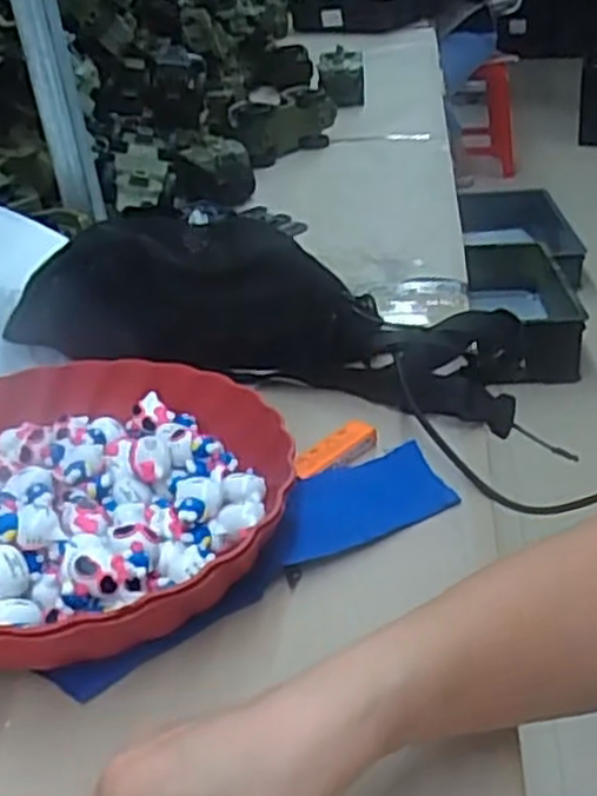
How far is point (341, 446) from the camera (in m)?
0.545
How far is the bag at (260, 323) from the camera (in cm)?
64.1
